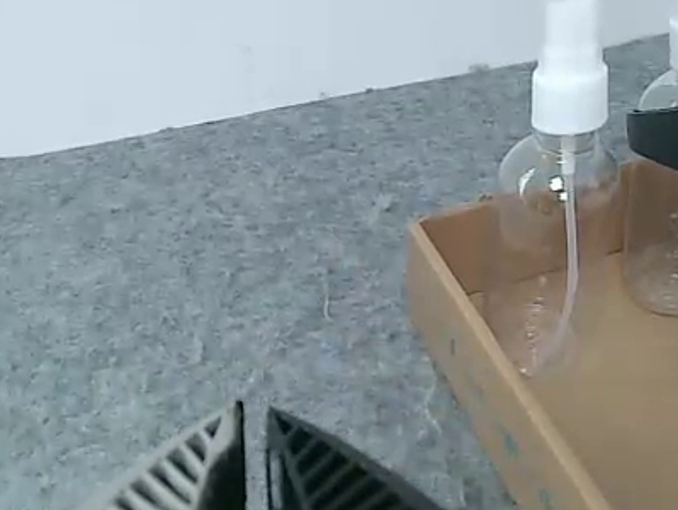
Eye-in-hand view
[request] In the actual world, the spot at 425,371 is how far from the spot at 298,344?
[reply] It's about 48 millimetres.
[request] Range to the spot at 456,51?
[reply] Close to 415 millimetres.
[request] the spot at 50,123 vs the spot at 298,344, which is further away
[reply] The spot at 50,123, it's more distant.
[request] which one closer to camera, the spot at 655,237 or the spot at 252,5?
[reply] That's the spot at 655,237.
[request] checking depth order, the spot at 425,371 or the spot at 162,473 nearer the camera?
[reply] It looks like the spot at 162,473 is nearer.
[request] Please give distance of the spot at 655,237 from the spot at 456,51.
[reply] Roughly 166 millimetres in a straight line.
